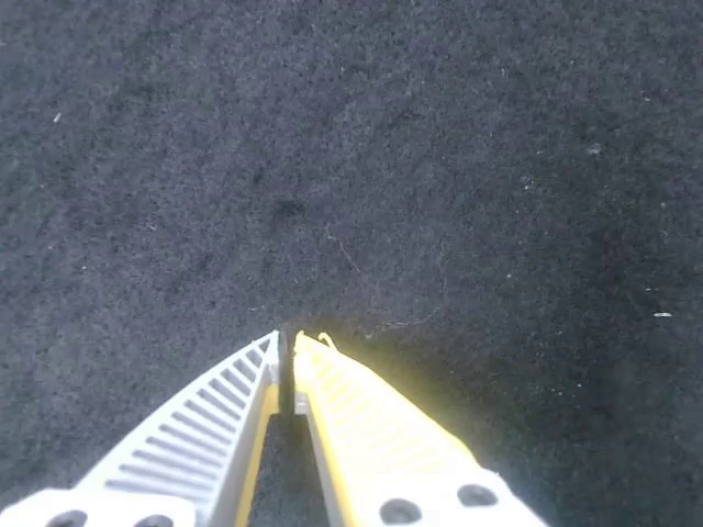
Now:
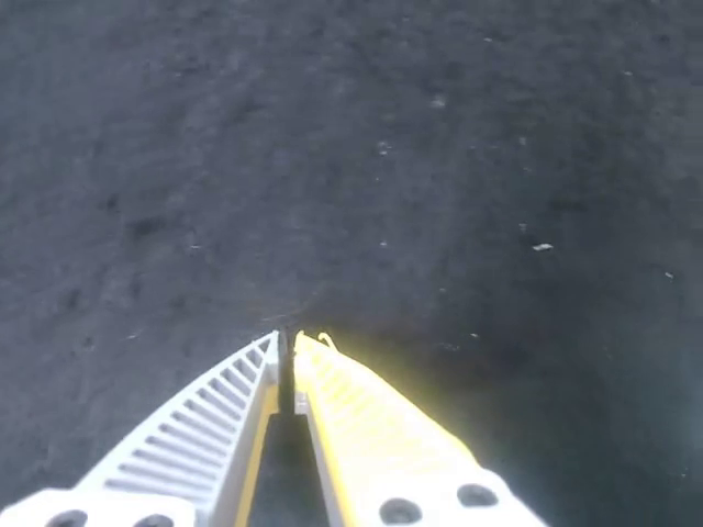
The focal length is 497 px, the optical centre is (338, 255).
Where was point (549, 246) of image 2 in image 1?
[673, 315]
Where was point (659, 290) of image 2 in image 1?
out of view
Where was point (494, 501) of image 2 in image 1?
on the gripper
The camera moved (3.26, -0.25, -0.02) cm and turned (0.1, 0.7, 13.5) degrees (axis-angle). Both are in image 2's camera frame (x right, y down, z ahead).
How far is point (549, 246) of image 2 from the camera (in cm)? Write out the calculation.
In image 1: (673, 315)
Lens distortion: small
Without the rotation = (673, 315) rotated by (-0.1, -0.7, -13.5) degrees = (669, 237)
Shift in x = 669 - 549 = 120 px
Pixels from centre = 669 - 338 = 331 px
Depth = (focal length * move right - pixels from centre * move ahead) / shift = (497 * 3.26 - 331 * (-0.02)) / 120 = (1620.22 - (-6.62)) / 120 = 1626.84 / 120 = 13.6 cm
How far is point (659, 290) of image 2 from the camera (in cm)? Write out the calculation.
In image 1: out of view, so can't triangulate
Estimated depth ~ 13.7 cm
